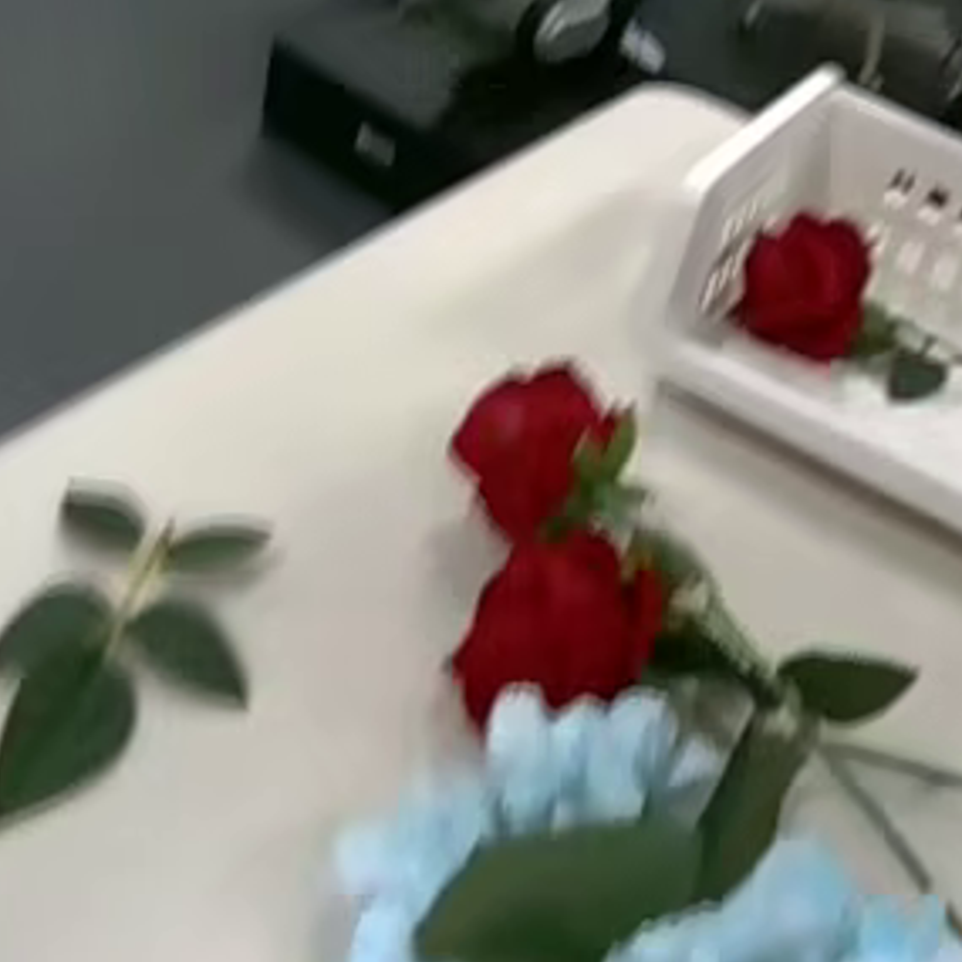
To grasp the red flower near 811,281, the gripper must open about 70 mm.
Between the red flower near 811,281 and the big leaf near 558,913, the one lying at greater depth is the red flower.
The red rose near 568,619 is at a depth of 489 mm.
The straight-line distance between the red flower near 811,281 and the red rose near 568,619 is 328 mm.
